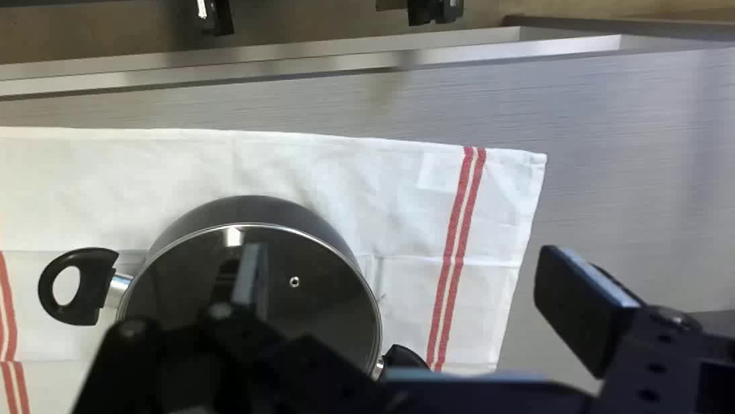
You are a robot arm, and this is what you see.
Operator: Horizontal direction for moving the black pot handle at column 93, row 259 to the lid? (left/right)
(A) right
(B) left
Robot: (A) right
Operator: Is the width of the black pot handle greater than 90 mm?
(A) Yes
(B) No
Robot: (B) No
